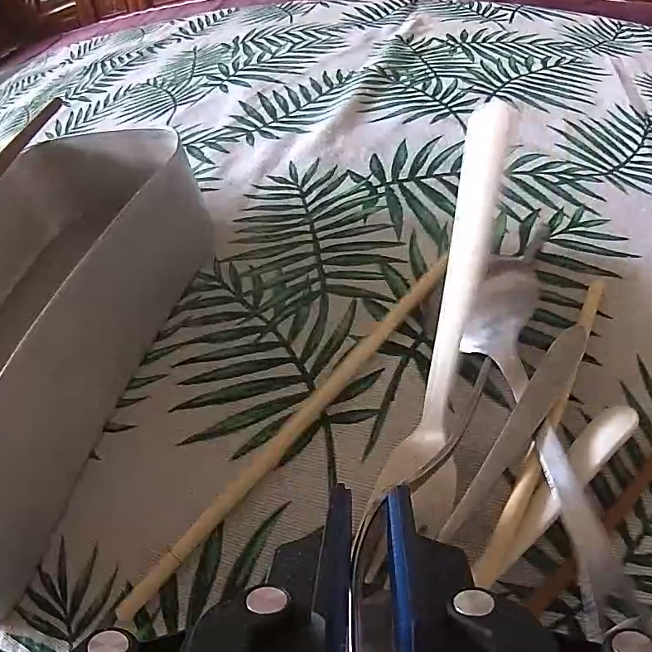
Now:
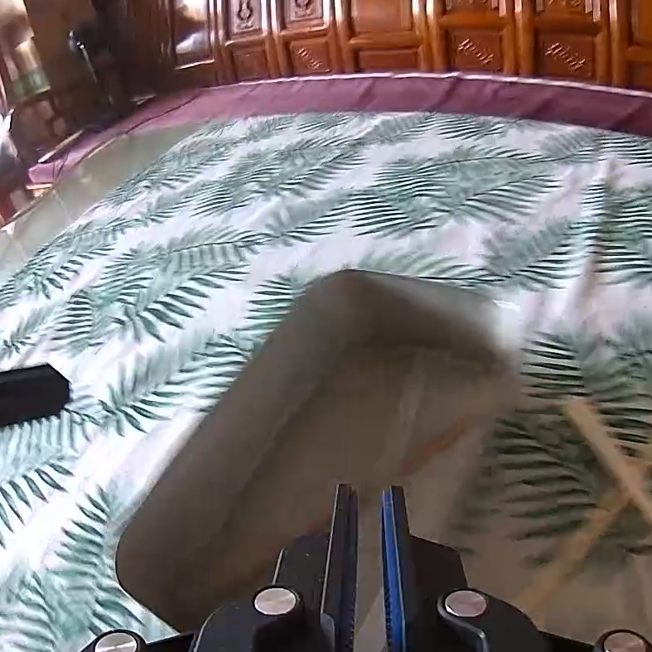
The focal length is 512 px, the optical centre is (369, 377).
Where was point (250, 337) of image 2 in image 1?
out of view
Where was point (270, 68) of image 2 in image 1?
[128, 3]
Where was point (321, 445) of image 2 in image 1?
[17, 329]
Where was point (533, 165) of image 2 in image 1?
[327, 32]
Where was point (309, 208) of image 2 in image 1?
[87, 110]
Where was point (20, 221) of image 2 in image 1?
out of view
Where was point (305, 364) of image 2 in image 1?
[12, 248]
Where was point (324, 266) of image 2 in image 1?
hidden
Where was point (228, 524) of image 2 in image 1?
out of view
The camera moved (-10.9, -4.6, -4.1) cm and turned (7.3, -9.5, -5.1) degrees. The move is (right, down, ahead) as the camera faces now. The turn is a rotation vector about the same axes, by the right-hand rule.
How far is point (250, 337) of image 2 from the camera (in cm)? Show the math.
Match in image 1: out of view, so can't triangulate
Estimated depth ≈ 34.9 cm
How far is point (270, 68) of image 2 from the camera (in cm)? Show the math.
Match in image 1: (128, 3)
Lens distortion: too large to triangulate
Estimated depth ≈ 130.7 cm
